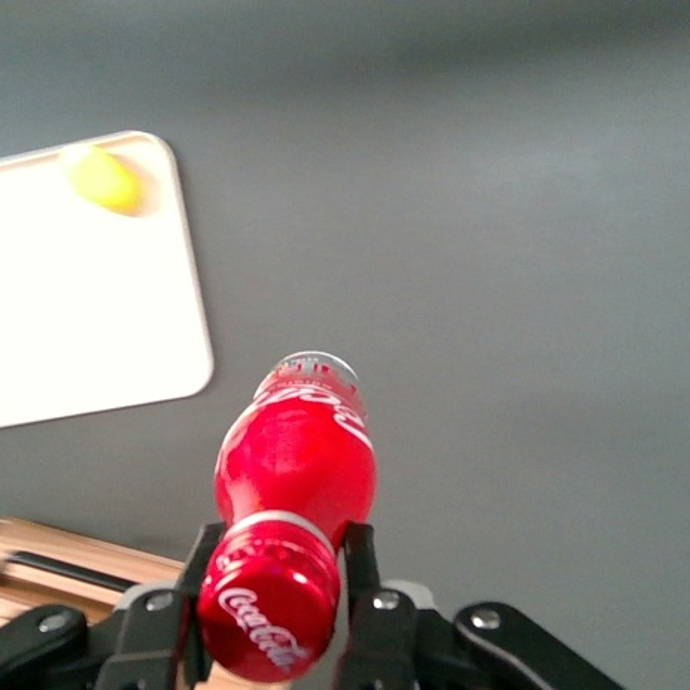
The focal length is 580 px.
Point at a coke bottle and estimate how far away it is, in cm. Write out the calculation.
Pixel: (297, 476)
Endpoints: (218, 506), (346, 525)
Apparent size = √((346 - 218)² + (525 - 506)²) = 129 px
Real size ≈ 3.2 cm
Depth = focal length · real size / apparent size = 580 · 3.2 / 129 = 14.4 cm
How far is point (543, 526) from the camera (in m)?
0.573
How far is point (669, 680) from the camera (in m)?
0.575
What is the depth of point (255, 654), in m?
0.107
